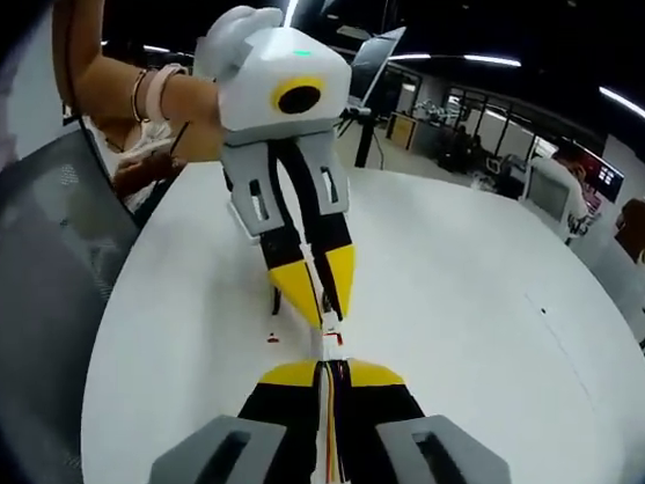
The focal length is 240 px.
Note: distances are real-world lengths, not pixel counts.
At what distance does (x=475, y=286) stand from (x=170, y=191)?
0.52m

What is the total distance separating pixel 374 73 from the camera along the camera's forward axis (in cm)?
49.0

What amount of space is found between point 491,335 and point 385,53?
0.63 metres

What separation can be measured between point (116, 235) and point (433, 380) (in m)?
0.39

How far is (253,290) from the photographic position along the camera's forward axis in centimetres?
23.9

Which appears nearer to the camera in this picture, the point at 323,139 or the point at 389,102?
the point at 323,139

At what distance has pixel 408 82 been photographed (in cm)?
479.6

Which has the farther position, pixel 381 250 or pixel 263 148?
pixel 381 250

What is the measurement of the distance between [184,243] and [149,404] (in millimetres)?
202

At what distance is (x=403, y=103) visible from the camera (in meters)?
5.04

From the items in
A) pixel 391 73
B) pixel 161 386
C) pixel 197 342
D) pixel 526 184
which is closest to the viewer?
pixel 161 386

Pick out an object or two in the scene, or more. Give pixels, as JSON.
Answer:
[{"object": "thin cable", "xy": [335, 435]}]

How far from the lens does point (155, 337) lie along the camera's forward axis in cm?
17.0

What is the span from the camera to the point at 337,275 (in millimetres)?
158

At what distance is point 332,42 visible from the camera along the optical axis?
14.394 feet

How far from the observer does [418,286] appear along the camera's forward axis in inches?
11.10

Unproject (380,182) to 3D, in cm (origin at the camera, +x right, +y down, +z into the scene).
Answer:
(13.5, -14.1, 55.4)

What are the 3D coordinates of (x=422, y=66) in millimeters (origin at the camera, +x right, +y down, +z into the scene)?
(2405, -4356, 4521)
